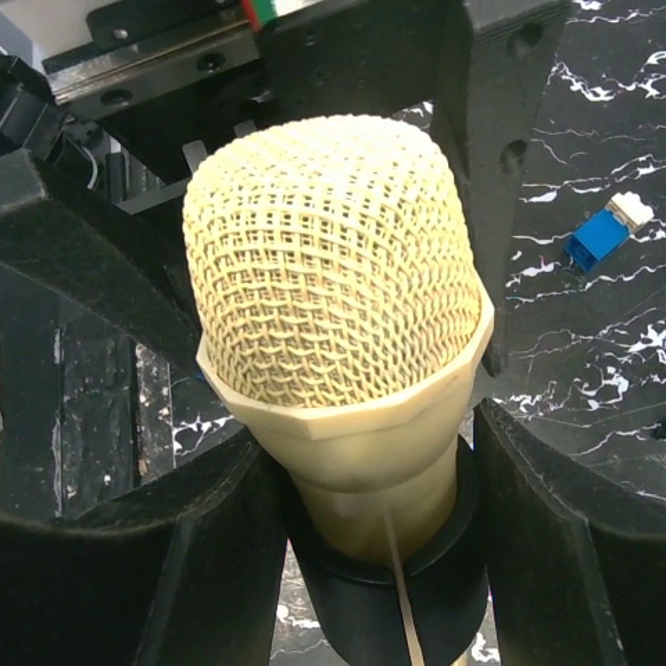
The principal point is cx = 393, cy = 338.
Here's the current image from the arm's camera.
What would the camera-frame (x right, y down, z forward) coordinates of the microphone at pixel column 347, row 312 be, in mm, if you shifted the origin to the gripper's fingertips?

(-5, -23, -69)

